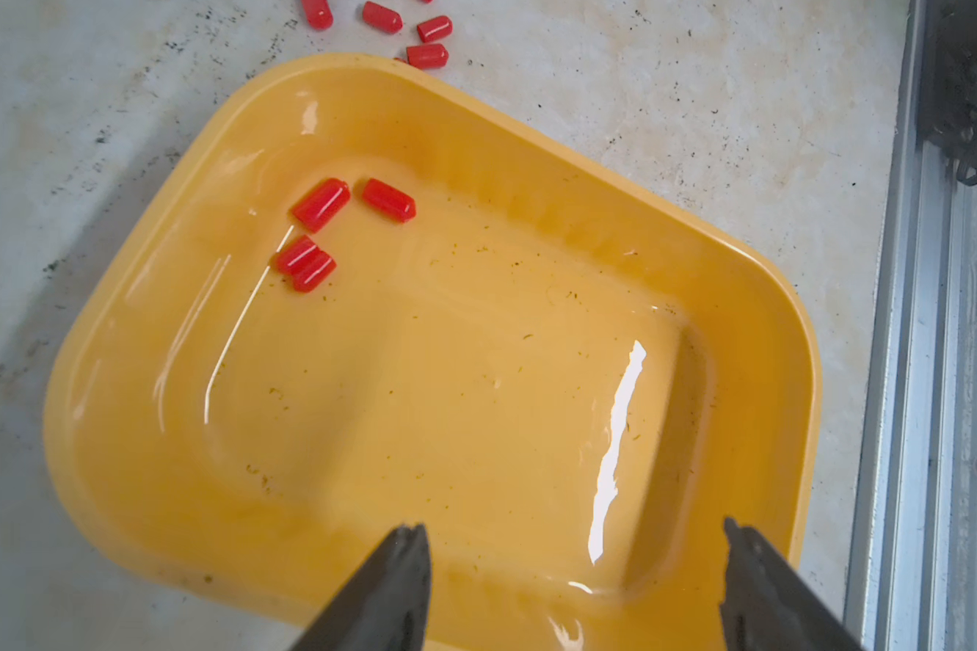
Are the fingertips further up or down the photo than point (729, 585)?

up

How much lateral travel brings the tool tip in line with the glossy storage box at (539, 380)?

left 0.6 cm

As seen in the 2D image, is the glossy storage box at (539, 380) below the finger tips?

no

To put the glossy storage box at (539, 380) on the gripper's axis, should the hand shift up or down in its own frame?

down

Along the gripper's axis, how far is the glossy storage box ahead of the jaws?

roughly 11.7 cm

